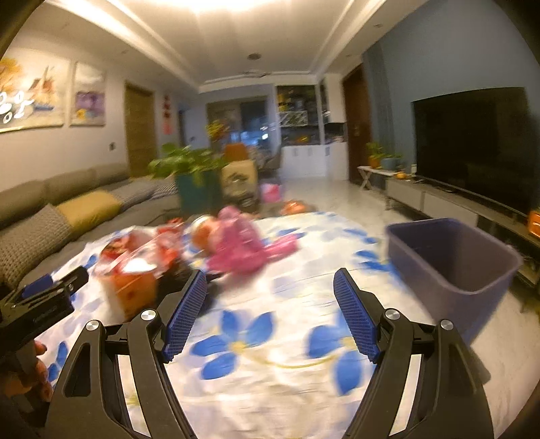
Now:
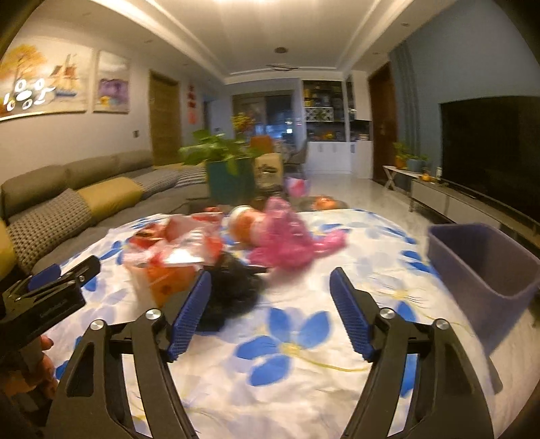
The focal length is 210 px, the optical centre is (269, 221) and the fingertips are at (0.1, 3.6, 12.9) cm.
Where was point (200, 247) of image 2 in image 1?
[154, 257]
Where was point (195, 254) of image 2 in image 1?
[151, 263]
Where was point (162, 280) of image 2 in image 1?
[127, 288]
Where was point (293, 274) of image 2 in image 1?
[246, 278]
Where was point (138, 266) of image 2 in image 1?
[105, 276]
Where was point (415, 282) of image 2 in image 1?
[368, 281]
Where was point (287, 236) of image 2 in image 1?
[237, 244]
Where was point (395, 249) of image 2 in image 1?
[350, 249]
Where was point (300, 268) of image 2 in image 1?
[252, 273]
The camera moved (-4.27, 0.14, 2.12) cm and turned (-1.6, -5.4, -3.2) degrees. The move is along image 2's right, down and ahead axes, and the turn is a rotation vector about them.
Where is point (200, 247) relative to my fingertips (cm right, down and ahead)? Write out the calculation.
In image 1: (154, 257)
Lens distortion: too large to triangulate
Depth by eye ~ 19.3 cm
Right of the camera ~ -6.7 cm
Down from the camera ~ 2.6 cm
Offset = (right, down, depth) - fingertips = (-6.7, 2.6, 19.3) - (0.1, 3.6, 12.9) = (-6.8, -1.0, 6.4) cm
Between the fingers? no
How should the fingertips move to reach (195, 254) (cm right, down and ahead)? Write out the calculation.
In image 1: (151, 263)
Lens distortion: too large to triangulate
Depth by eye ~ 18.8 cm
Right of the camera ~ -7.0 cm
Down from the camera ~ 3.1 cm
Offset = (right, down, depth) - fingertips = (-7.0, 3.1, 18.8) - (0.1, 3.6, 12.9) = (-7.1, -0.5, 5.9) cm
Between the fingers? no
